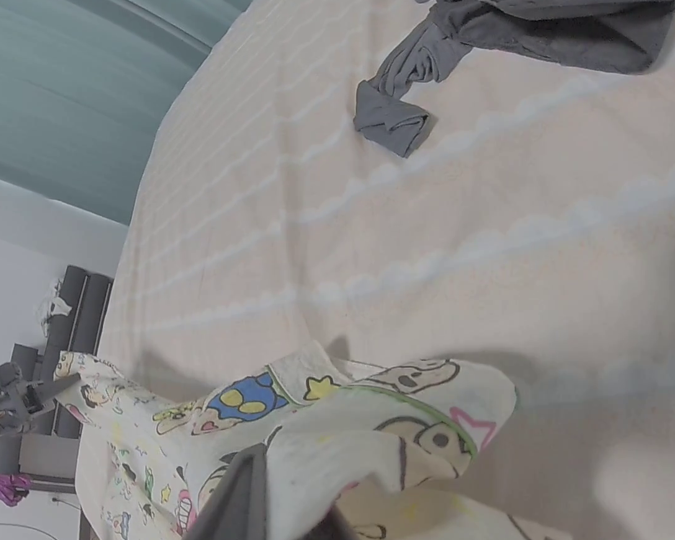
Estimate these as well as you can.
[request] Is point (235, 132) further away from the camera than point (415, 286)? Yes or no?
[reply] yes
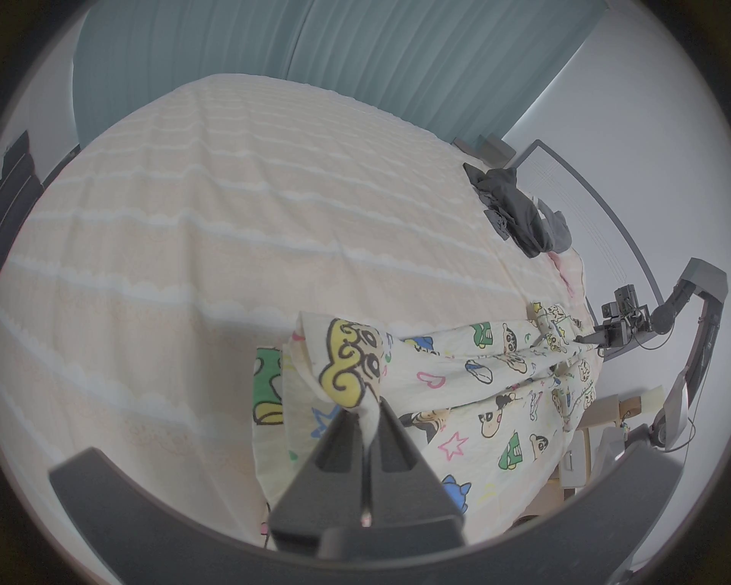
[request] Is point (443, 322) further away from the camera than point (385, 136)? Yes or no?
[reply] no
